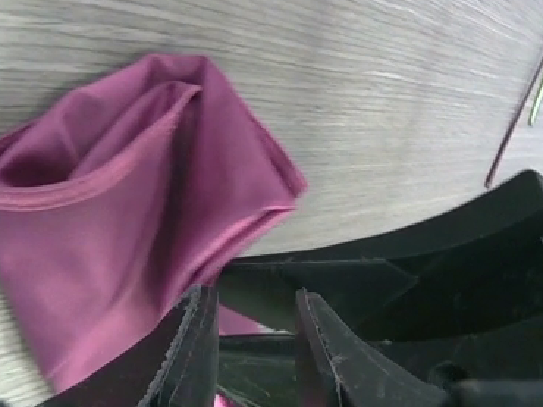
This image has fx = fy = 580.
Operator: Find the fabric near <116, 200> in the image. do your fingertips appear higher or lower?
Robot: lower
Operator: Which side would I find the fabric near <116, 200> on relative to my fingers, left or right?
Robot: left
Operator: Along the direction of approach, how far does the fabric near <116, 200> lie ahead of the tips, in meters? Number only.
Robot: 0.042
